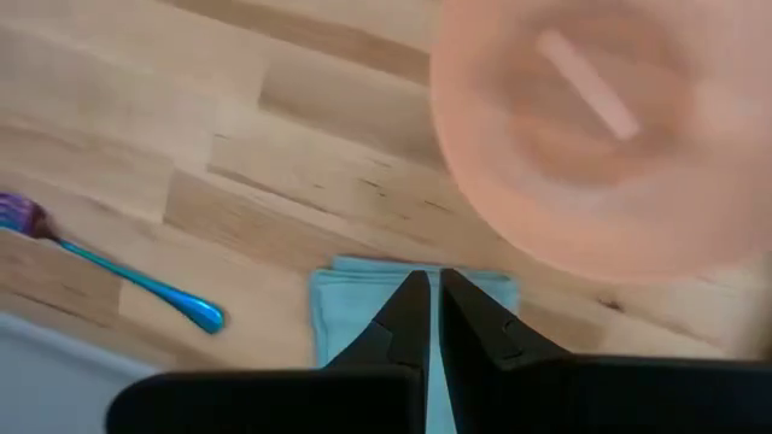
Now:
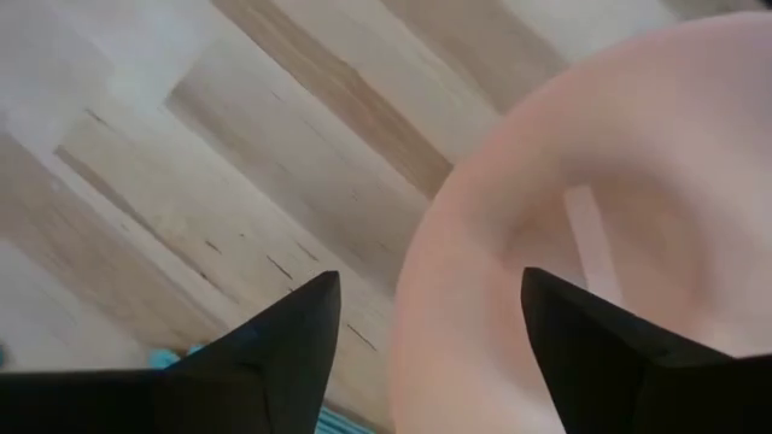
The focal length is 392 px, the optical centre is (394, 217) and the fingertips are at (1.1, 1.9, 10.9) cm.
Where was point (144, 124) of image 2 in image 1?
[251, 127]
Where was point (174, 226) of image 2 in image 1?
[290, 184]
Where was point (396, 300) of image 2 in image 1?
[449, 168]
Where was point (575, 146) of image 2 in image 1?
[531, 4]
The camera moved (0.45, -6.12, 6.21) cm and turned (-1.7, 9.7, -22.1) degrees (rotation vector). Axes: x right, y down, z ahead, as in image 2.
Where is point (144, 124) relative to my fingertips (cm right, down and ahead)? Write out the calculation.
Same point in image 1: (251, 127)
Lens distortion: small
Corrected for the turn = (251, 127) rotated by (1.7, -9.7, 22.1) degrees = (222, 43)
Parallax in y = 43 − 124 = -81 px
Pixels from centre = 43 − 217 = -174 px
Depth = (focal length × move down − pixels from centre × move ahead) / parallax = (392 × (-6.12) − (-174) × 6.21) / (-81) = (-2399.04 − (-1080.54)) / (-81) = -1318.5 / (-81) = 16.3 cm
Right of the camera = (x − centre x) × depth / focal length = (144 − 394) × 16.3 / 392 = -10.4 cm
Down from the camera = (y − centre y) × depth / focal length = (124 − 217) × 16.3 / 392 = -3.9 cm
From the fingertips = (right, down, depth) − fingertips = (-10.4, -3.9, 16.3) − (1.1, 1.9, 10.9) = (-11.5, -5.8, 5.4) cm
Between the fingers? no
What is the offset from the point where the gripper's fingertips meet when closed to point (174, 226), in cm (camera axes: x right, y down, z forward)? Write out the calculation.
Same point in image 1: (290, 184)
Lens distortion: small
Corrected for the turn = (290, 184) rotated by (1.7, -9.7, 22.1) degrees = (240, 118)
Parallax in y = 118 − 226 = -108 px
Pixels from centre = 118 − 217 = -99 px
Depth = (focal length × move down − pixels from centre × move ahead) / parallax = (392 × (-6.12) − (-99) × 6.21) / (-108) = (-2399.04 − (-614.79)) / (-108) = -1784.25 / (-108) = 16.5 cm
Right of the camera = (x − centre x) × depth / focal length = (174 − 394) × 16.5 / 392 = -9.3 cm
Down from the camera = (y − centre y) × depth / focal length = (226 − 217) × 16.5 / 392 = 0.4 cm
From the fingertips = (right, down, depth) − fingertips = (-9.3, 0.4, 16.5) − (1.1, 1.9, 10.9) = (-10.4, -1.5, 5.6) cm
Between the fingers? no
